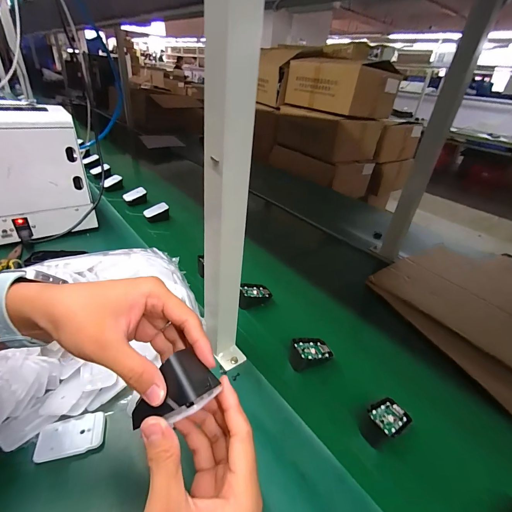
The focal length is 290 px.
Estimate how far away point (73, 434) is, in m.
0.335
